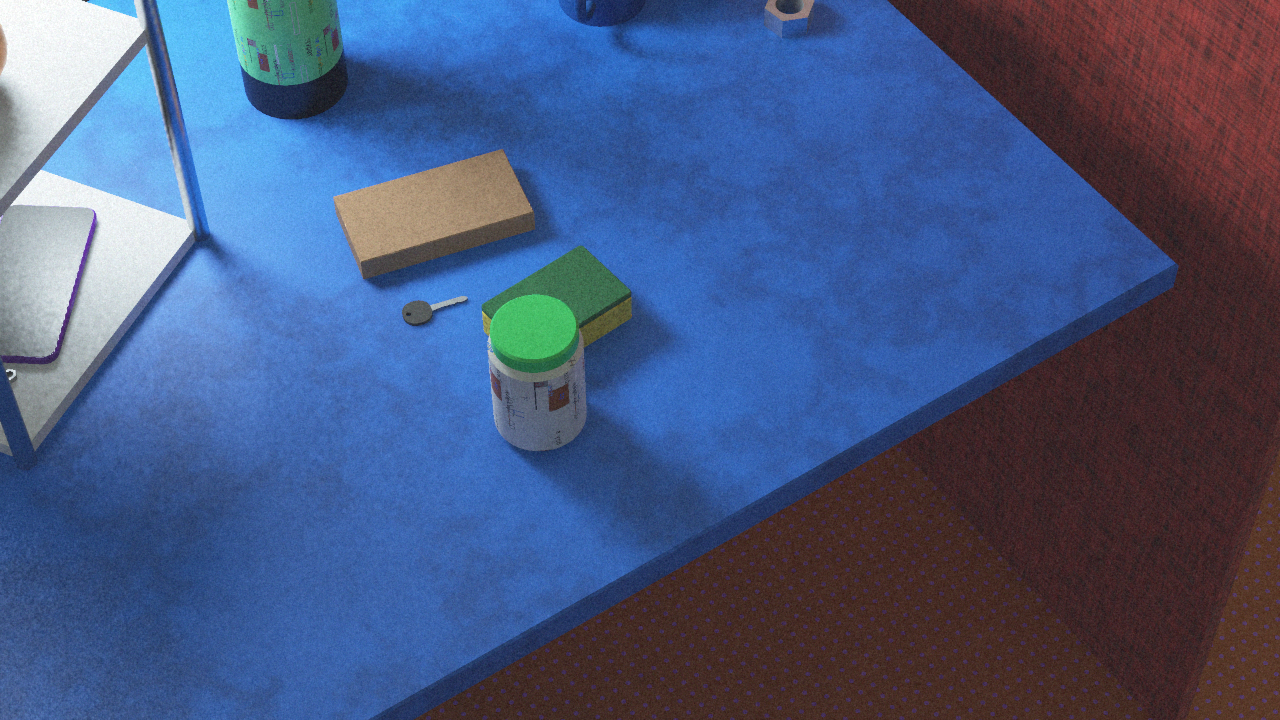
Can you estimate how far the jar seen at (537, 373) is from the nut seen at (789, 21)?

About 0.49m apart.

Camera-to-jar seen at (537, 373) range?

The depth is 1.64m.

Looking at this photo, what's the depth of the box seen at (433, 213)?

Estimated at 1.83m.

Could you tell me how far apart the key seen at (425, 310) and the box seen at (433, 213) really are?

Looks like 0.09m.

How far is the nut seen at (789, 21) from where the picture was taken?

Around 1.97m.

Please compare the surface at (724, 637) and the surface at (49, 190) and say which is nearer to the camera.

The surface at (49, 190) is nearer.

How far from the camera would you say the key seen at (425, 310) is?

About 1.79m.

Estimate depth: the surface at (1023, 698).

Approximately 2.63m.

